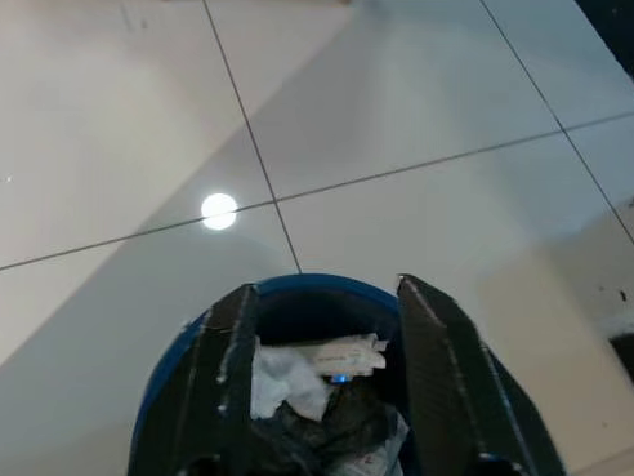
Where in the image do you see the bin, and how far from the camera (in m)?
(157,408), 0.077 m

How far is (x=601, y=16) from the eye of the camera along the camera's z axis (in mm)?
1089

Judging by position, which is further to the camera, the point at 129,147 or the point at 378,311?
the point at 129,147

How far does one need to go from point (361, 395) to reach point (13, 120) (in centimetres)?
64.4

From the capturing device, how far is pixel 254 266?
0.740m

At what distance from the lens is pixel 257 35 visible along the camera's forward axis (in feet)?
2.929

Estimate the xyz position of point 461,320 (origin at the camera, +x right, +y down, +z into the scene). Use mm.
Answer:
(24, 14, 90)

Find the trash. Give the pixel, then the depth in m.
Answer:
(308, 377), 0.492 m

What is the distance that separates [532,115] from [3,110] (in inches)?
34.63

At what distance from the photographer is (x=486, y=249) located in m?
0.834

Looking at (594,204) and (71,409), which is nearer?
(71,409)

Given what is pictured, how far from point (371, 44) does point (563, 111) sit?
1.210 feet

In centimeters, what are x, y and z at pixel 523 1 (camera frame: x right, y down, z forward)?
(41.8, -47.7, 106.1)

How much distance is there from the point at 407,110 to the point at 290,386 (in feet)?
1.865

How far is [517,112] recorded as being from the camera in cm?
94.2

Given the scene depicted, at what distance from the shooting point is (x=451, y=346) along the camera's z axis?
8.5 centimetres

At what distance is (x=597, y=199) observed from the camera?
0.909 meters

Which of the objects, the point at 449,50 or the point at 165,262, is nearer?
the point at 165,262

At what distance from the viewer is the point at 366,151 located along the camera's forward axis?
2.789ft
